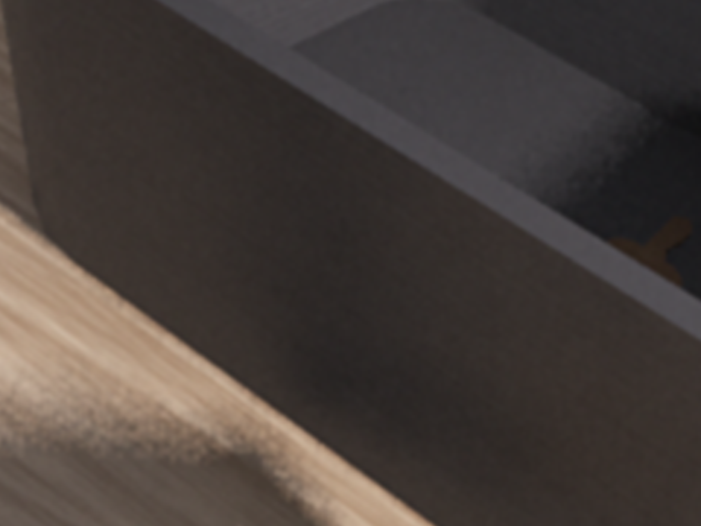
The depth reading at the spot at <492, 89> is 31.7 centimetres.
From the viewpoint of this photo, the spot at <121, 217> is 20.9 centimetres away.
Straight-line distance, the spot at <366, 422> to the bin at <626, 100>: 19.2 centimetres.
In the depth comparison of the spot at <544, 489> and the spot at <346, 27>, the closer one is the spot at <544, 489>.
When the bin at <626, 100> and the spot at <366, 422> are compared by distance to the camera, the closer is the spot at <366, 422>.
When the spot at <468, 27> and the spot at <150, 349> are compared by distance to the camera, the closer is the spot at <150, 349>.
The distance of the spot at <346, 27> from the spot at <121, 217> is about 14.9 centimetres.
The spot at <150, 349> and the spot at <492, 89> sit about 15.9 centimetres from each other.
